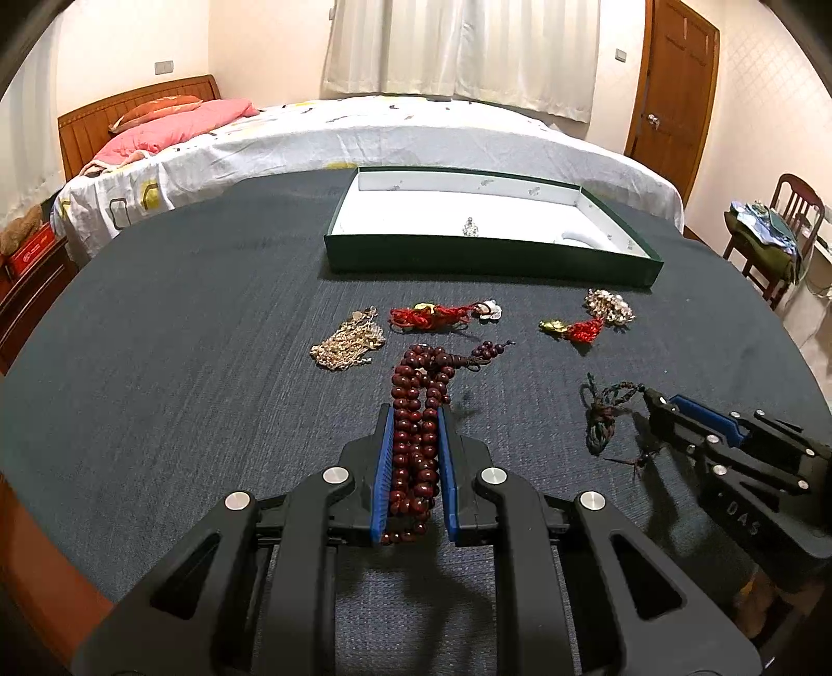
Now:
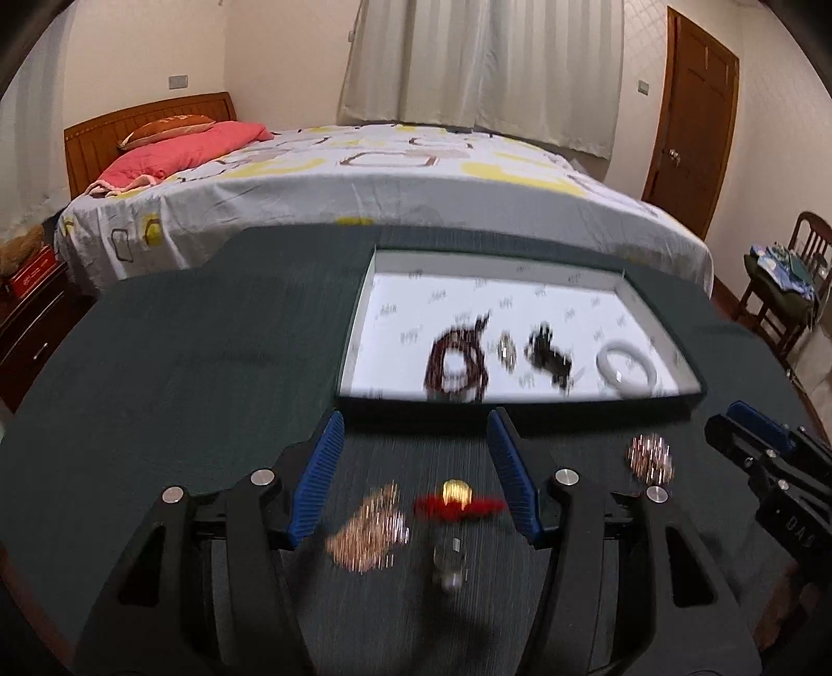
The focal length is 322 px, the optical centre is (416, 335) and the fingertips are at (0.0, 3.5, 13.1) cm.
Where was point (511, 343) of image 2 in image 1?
[474, 225]
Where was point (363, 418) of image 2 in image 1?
[347, 271]
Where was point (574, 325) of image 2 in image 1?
[536, 223]
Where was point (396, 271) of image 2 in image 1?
[377, 189]
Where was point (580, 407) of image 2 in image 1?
[541, 256]
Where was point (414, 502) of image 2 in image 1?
[389, 315]
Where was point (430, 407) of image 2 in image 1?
[403, 238]
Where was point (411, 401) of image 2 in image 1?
[387, 235]
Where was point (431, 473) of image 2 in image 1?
[405, 299]
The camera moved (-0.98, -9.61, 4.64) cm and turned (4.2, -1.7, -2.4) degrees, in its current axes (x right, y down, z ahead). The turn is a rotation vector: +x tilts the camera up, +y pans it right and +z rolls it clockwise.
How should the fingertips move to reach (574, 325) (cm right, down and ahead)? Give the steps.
In image 1: (536, 223)
Lens distortion: too large to triangulate
Depth ≈ 31.4 cm
Right of the camera ≈ 16.9 cm
Down from the camera ≈ -1.1 cm
From the fingertips = (right, down, depth) − fingertips = (16.9, -1.1, 31.4) − (0.0, 3.5, 13.1) = (16.9, -4.6, 18.3) cm
Between the fingers? no
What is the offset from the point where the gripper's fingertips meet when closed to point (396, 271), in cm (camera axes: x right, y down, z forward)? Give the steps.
In image 1: (377, 189)
Lens distortion: too large to triangulate
Depth ≈ 36.3 cm
Right of the camera ≈ -2.3 cm
Down from the camera ≈ -7.4 cm
From the fingertips = (right, down, depth) − fingertips = (-2.3, -7.4, 36.3) − (0.0, 3.5, 13.1) = (-2.3, -10.9, 23.2) cm
Between the fingers? no
